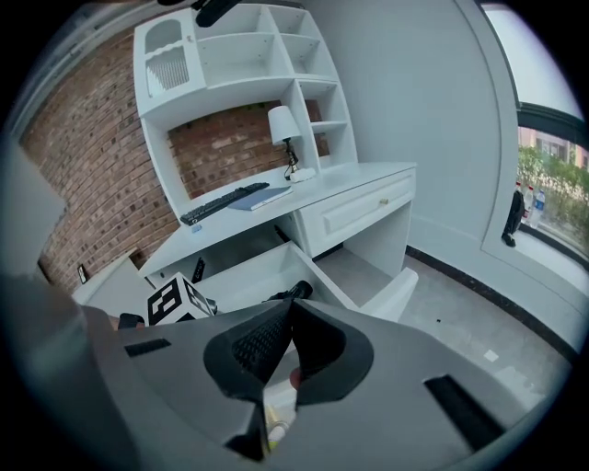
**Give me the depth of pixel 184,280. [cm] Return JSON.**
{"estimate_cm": 16}

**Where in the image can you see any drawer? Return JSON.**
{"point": [249, 271]}

